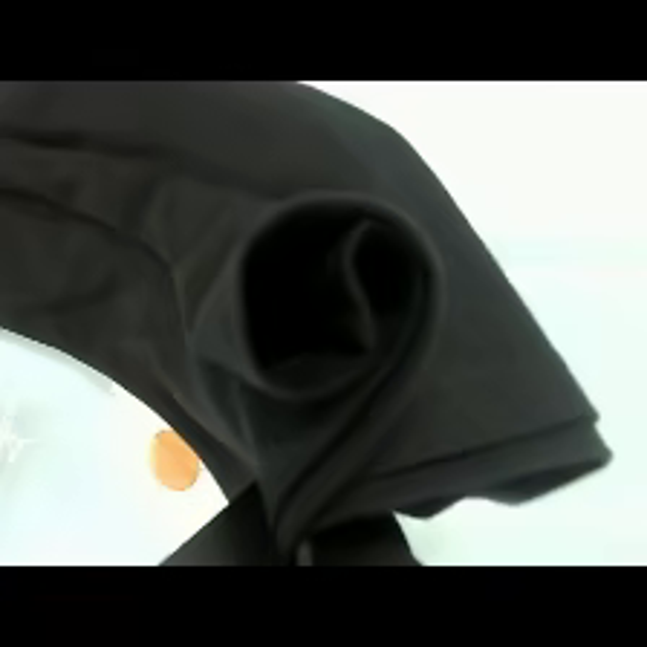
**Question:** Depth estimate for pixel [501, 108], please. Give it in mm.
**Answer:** Roughly 312 mm

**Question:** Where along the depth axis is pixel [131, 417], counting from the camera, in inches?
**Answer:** Roughly 17.0 in

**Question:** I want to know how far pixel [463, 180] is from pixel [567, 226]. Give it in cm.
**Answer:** Roughly 5.3 cm

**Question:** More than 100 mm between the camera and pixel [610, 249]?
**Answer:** Yes

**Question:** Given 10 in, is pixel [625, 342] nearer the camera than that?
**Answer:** No

